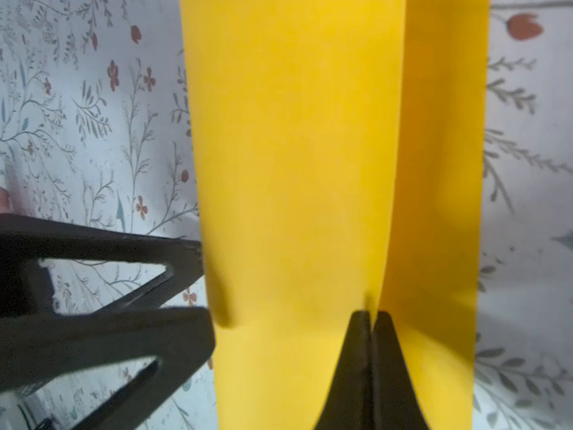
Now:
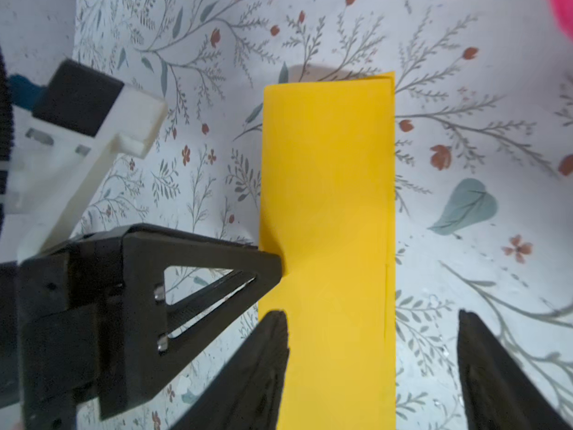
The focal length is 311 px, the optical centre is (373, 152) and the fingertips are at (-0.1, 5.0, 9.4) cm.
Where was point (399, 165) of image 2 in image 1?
[496, 110]
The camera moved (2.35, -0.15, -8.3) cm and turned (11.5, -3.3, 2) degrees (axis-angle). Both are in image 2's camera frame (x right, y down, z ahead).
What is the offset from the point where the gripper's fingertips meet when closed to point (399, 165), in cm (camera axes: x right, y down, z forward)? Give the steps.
Match in image 1: (496, 110)
Lens distortion: small
Corrected for the turn = (496, 110) rotated by (-11.5, 3.3, -2) degrees = (516, 168)
Shift in x = 516 - 399 = 117 px
Pixels from centre = 516 - 373 = 143 px
Depth = (focal length · move right - pixels from centre · move ahead) / shift = (311 · 2.35 - 143 · (-8.3)) / 117 = (730.85 - (-1186.9)) / 117 = 1917.75 / 117 = 16.4 cm
Right of the camera = (x - centre x) · depth / focal length = (399 - 373) · 16.4 / 311 = 1.4 cm
Down from the camera = (y - centre y) · depth / focal length = (165 - 152) · 16.4 / 311 = 0.7 cm
Offset = (right, down, depth) - fingertips = (1.4, 0.7, 16.4) - (-0.1, 5.0, 9.4) = (1.5, -4.3, 7.0) cm
Between the fingers? no
